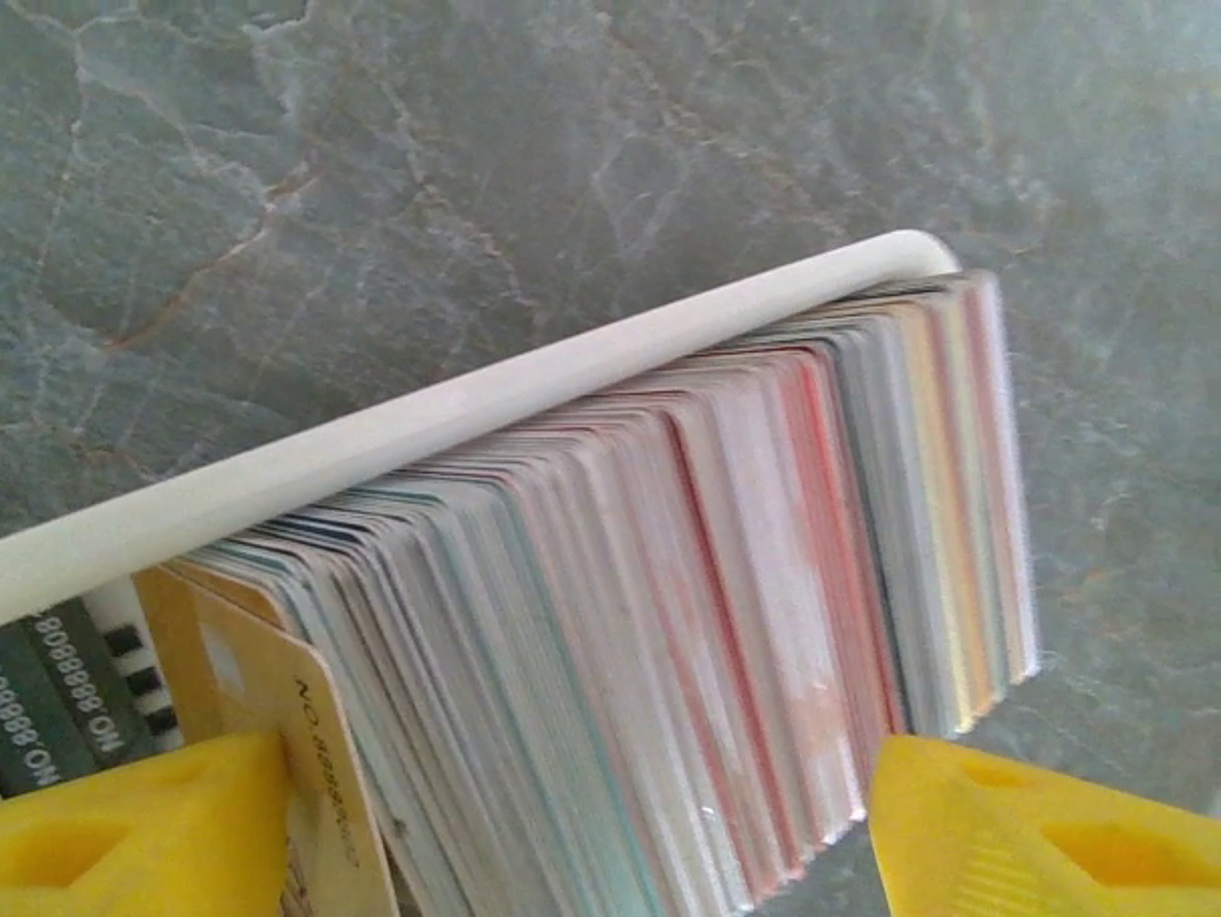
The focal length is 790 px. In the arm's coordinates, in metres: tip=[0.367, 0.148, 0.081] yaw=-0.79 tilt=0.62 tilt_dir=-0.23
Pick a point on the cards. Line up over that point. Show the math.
Cards: at (738, 607)
Spot straight below the gripper: (587, 773)
Gap right in the image ≈ 0.021 m
Gap up in the image ≈ 0.017 m
Image right, in the arm's axes = (cos(yaw), sin(yaw)) = (cos(-0.79), sin(-0.79)) = (0.704, -0.710)
Image up, in the arm's axes = (-sin(yaw), cos(yaw)) = (0.710, 0.704)
Move = gap right * image right + gap up * image up = 0.021 * (0.704, -0.710) + 0.017 * (0.710, 0.704) = (0.027, -0.003) m
Target = tip + move = (0.367, 0.148) + (0.027, -0.003) = (0.394, 0.145) m
Distance to move = sqrt(0.027^2 + (-0.003)^2) = 0.027 m
Lined up before the move (within 0.02 m)? 0.027 >= 0.02, so no
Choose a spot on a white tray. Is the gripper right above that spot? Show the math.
White tray: at (438, 432)
Spot straight below the gripper: (587, 773)
Gap right in the image ≈ -0.012 m
Gap up in the image ≈ 0.040 m
Image right, in the arm's axes = (cos(yaw), sin(yaw)) = (cos(-0.79), sin(-0.79)) = (0.704, -0.710)
Image up, in the arm's axes = (-sin(yaw), cos(yaw)) = (0.710, 0.704)
Move = gap right * image right + gap up * image up = -0.012 * (0.704, -0.710) + 0.040 * (0.710, 0.704) = (0.020, 0.037) m
Target = tip + move = (0.367, 0.148) + (0.020, 0.037) = (0.387, 0.185) m
Distance to move = sqrt(0.020^2 + 0.037^2) = 0.042 m
Lined up (within 0.02 m)? 0.042 >= 0.02, so no
